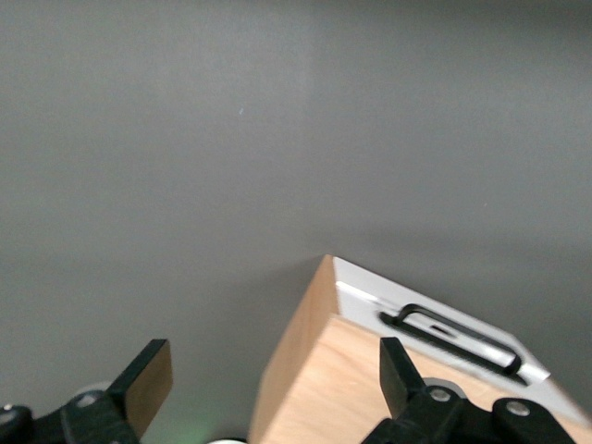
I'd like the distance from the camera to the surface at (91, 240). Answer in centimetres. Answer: Its depth is about 59.3 cm.
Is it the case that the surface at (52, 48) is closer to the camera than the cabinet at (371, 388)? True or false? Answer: False
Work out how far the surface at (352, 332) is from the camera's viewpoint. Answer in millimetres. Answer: Looks like 376 mm.
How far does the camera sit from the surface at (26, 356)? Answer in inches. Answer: It's 25.9 in away.
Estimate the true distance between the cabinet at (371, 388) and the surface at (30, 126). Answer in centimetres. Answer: It's about 61.8 cm.
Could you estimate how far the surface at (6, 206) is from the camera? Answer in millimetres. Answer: Around 584 mm.
